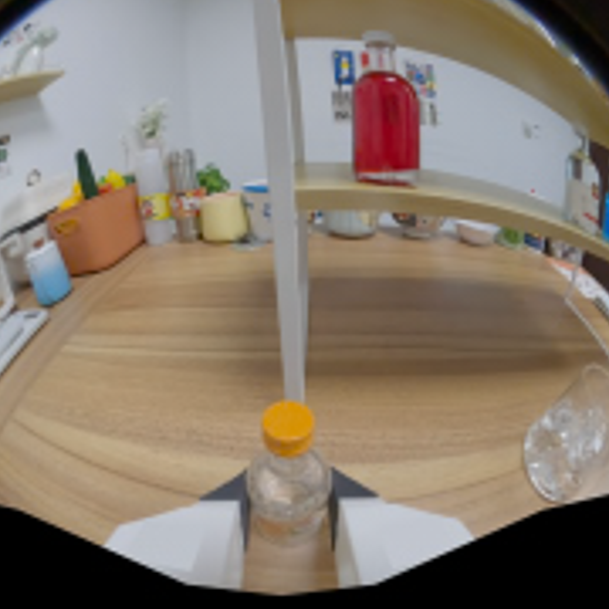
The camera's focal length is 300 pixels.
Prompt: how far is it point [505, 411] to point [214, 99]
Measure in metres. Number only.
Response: 2.104

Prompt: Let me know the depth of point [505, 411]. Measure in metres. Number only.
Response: 0.198

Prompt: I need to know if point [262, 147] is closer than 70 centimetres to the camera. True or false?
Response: false

